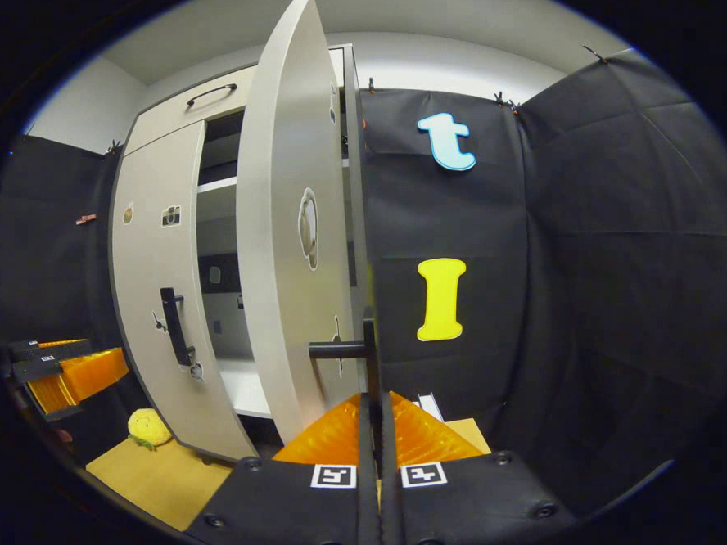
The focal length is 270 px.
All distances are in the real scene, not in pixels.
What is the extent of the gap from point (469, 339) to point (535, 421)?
48.2 cm

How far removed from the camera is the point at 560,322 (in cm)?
66.1

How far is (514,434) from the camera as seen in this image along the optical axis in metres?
0.748

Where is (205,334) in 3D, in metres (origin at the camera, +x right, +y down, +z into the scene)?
(-0.226, 0.099, 0.316)

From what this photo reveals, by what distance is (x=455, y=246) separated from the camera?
0.810 m

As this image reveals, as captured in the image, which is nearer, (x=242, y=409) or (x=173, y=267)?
(x=173, y=267)

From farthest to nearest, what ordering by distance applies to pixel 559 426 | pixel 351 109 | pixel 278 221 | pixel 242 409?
1. pixel 559 426
2. pixel 242 409
3. pixel 351 109
4. pixel 278 221

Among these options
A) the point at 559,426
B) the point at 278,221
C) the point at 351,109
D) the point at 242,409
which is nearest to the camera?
the point at 278,221

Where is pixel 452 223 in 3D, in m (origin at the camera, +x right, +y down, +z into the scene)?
(0.288, -0.181, 0.806)

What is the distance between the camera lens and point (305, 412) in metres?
0.107

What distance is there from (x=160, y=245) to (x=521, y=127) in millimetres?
1257

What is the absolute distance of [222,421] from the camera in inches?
12.86

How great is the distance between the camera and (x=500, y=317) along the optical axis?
0.824 meters

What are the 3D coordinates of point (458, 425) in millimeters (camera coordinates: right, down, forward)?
(278, 514, 619)

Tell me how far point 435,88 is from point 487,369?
1.296m

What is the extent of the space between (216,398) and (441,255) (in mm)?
743

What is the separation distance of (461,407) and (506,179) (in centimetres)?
99.8

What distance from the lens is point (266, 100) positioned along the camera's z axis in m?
0.090

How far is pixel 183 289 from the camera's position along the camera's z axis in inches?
11.99

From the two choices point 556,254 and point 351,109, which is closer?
point 351,109

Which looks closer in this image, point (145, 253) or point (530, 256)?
point (145, 253)

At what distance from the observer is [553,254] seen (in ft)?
2.327

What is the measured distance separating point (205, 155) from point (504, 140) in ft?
3.351
